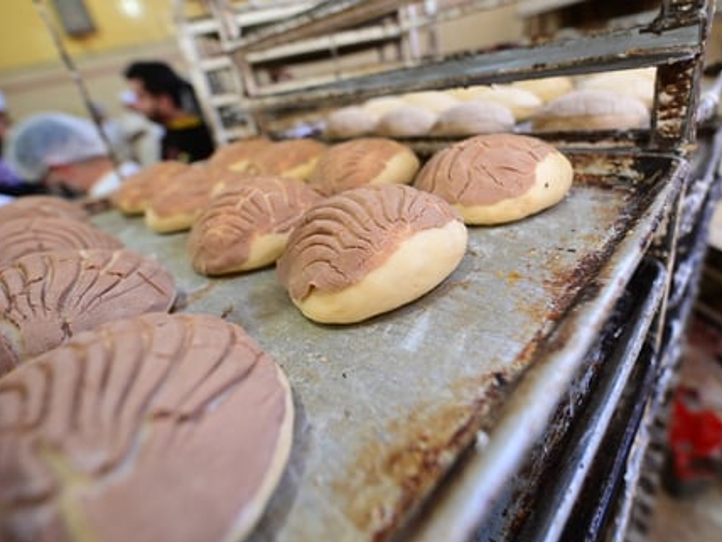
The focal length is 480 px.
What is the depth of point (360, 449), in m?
0.376
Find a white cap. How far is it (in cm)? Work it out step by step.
Pixel: (51, 144)
Edges: (2, 152), (100, 135)
Size in the image = sqrt((100 - 2)**2 + (152 - 135)**2) = 99 px
True size ~ 24.0 cm
Depth = focal length * true size / size in the image = 480 * 24.0 / 99 = 116.4 cm
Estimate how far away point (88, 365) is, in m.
0.360
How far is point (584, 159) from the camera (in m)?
0.536
